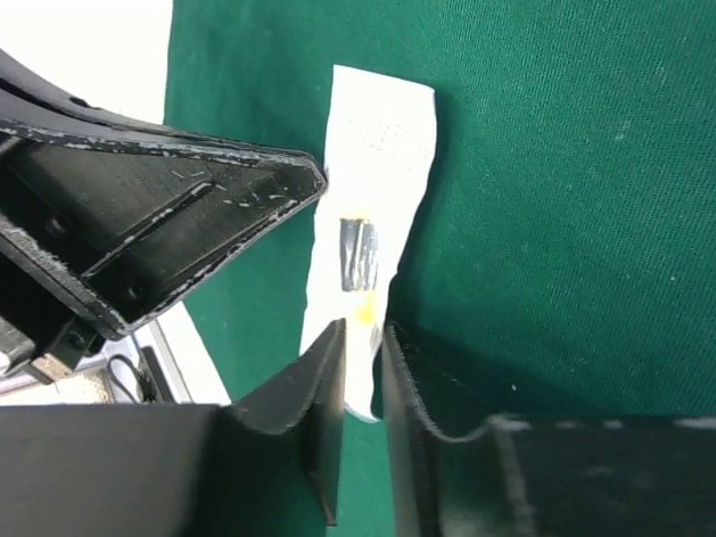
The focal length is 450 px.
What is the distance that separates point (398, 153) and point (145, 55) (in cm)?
24.1

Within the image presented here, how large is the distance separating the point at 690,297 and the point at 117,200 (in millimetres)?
149

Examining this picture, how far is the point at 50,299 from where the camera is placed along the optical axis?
0.466ft

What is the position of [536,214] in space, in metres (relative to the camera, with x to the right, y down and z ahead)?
(0.040, -0.012, 0.100)

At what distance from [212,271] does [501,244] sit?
9.5 centimetres

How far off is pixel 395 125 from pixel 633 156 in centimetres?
6.1

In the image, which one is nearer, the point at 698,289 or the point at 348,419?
the point at 698,289

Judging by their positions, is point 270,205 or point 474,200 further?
point 270,205

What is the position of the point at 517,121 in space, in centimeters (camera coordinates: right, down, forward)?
(3.5, -3.3, 9.9)

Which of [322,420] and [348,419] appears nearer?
[322,420]

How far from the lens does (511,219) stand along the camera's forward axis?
10.5cm

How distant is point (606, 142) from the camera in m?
0.09

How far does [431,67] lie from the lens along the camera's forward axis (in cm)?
11.4

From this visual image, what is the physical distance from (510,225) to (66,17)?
43.1cm

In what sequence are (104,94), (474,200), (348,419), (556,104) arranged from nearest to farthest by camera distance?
1. (556,104)
2. (474,200)
3. (348,419)
4. (104,94)

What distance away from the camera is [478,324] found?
0.390 ft

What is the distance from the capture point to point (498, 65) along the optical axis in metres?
0.10

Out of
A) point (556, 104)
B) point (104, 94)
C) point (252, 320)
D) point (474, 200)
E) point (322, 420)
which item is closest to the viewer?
point (322, 420)

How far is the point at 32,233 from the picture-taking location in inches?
5.03

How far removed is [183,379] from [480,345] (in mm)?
336

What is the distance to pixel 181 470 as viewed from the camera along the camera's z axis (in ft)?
0.10

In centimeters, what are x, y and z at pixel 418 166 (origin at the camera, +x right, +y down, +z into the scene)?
(1.6, -2.7, 12.0)

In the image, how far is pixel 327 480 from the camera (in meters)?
0.08
